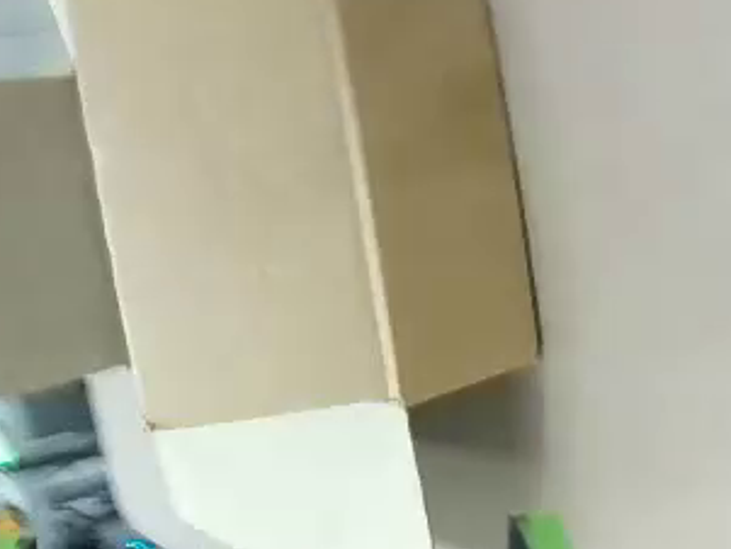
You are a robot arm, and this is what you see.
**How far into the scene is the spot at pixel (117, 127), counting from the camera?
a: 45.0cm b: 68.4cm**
a

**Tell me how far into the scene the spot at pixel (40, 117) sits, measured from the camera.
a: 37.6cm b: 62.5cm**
b

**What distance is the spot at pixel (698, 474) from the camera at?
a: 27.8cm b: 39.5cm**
b

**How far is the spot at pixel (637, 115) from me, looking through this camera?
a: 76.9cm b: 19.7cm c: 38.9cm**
c

